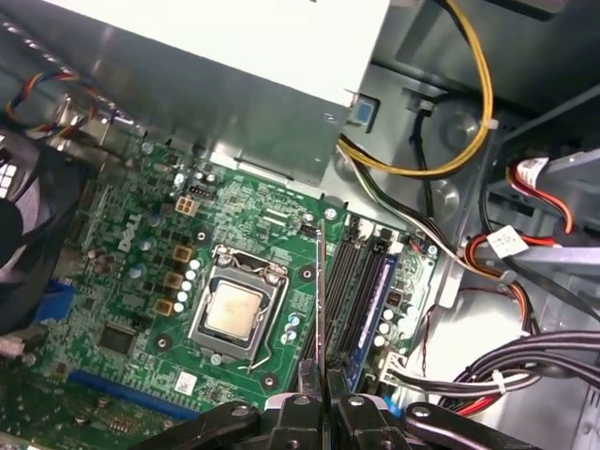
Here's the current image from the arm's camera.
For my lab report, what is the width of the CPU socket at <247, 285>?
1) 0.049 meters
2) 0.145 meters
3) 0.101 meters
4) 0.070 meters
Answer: 1) 0.049 meters
